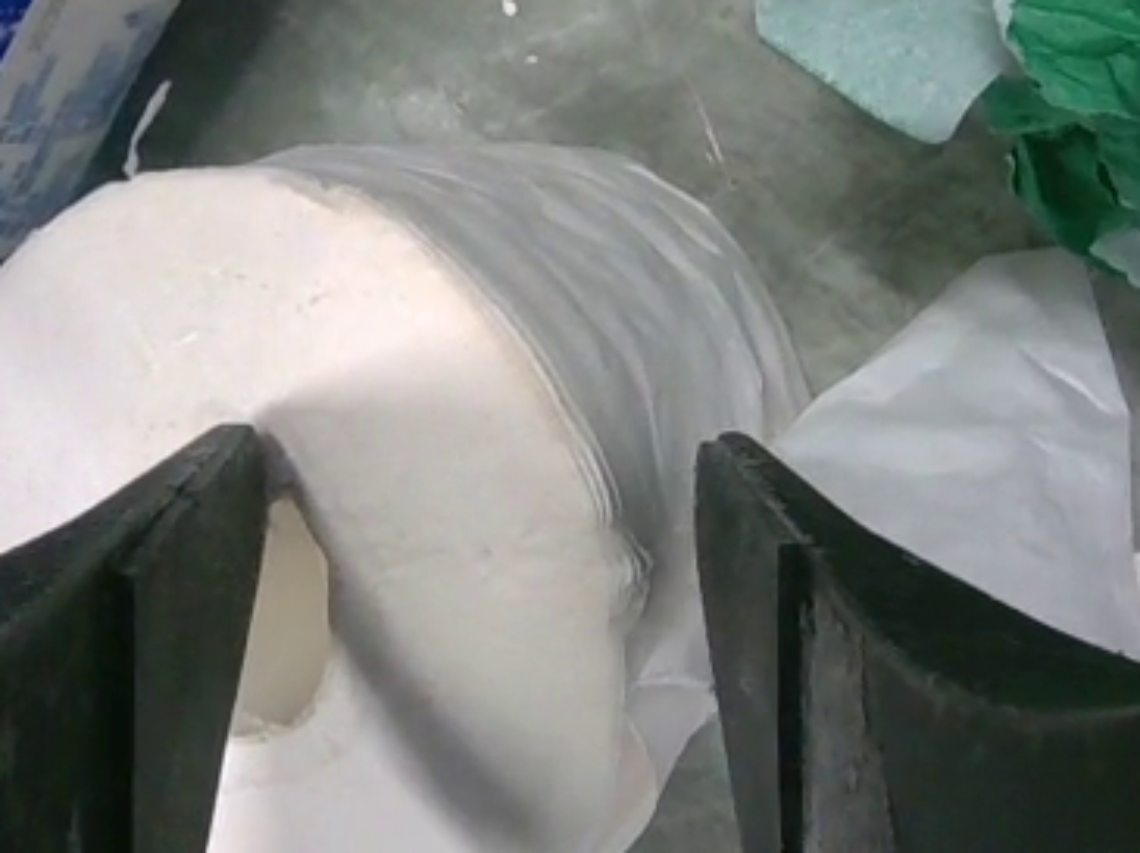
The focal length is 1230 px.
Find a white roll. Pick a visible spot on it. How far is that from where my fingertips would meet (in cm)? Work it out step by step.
Where the fingertips would meet: at (504, 439), depth ≈ 14.9 cm
White roll: at (482, 348), depth ≈ 13.5 cm
Forward = object depth - fingertip depth = 13.5 - 14.9 = -1.4 cm
Right of the fingertips ≈ -0.2 cm
Down from the fingertips ≈ -1.2 cm
Straight-line distance = √(forward² + right² + down²) = √((-1.4)² + (-0.2)² + (-1.2)²) = 1.9 cm
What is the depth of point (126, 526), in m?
0.10
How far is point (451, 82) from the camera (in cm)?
24.5
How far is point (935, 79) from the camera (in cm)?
13.7
